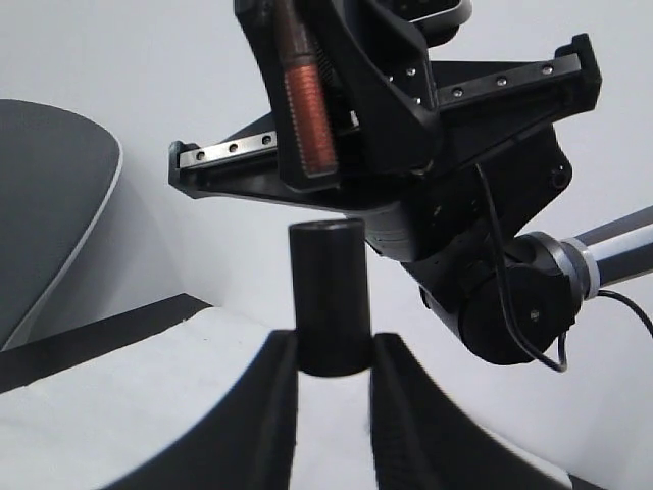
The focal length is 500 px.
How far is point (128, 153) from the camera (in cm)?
83.5
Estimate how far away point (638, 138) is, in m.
0.565
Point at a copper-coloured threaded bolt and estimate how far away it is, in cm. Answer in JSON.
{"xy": [307, 113], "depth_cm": 13.9}
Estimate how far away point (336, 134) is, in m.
0.192
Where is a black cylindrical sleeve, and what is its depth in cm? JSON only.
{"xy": [329, 296], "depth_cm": 11.0}
